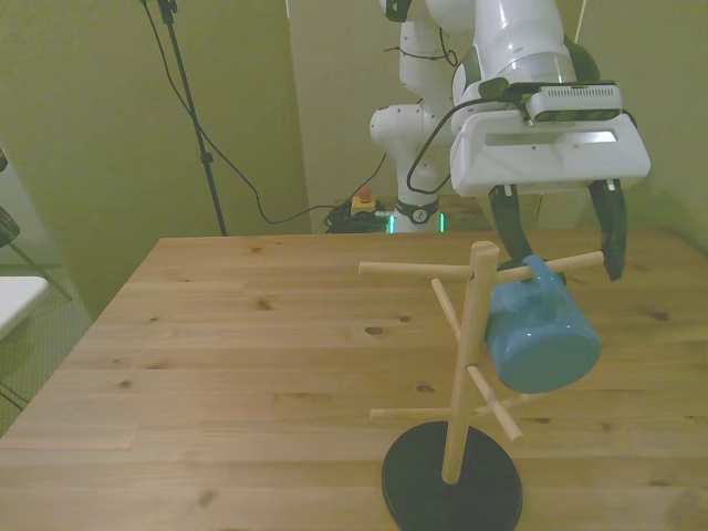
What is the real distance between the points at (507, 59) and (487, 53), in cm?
3.7
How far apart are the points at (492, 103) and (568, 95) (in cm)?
7.6
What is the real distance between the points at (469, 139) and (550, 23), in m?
0.157
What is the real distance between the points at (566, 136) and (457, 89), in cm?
17.7
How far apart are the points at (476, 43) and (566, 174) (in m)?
0.210
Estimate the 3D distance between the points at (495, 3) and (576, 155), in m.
0.191
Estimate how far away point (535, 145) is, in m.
0.433
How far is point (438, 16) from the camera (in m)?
0.676
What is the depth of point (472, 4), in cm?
63.9
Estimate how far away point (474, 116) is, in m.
0.427
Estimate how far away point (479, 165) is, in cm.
42.0
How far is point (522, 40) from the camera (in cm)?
44.8
